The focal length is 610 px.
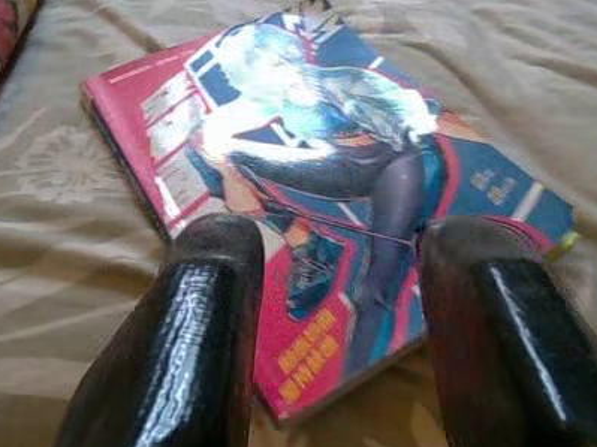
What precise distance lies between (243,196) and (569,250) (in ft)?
0.463

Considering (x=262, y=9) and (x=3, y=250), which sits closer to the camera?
(x=3, y=250)

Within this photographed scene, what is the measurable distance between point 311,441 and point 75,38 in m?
0.259

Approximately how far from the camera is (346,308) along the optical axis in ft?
0.739

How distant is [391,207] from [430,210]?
0.016 m

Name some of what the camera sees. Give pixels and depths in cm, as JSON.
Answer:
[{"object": "magazine", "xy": [326, 180], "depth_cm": 26.5}]

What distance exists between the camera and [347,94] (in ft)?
0.987

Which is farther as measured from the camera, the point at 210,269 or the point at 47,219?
the point at 47,219

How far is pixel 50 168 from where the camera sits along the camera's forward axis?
0.284m

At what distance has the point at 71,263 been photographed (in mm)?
251

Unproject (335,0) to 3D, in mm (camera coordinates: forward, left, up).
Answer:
(376, -23, 140)

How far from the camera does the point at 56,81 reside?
12.69 inches

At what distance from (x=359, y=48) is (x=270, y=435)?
206mm

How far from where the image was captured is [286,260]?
0.239 metres

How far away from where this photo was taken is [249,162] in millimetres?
273

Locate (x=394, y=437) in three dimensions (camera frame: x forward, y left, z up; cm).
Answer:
(22.7, -3.7, -8.2)

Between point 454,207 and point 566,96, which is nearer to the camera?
point 454,207

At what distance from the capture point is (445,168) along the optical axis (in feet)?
0.871
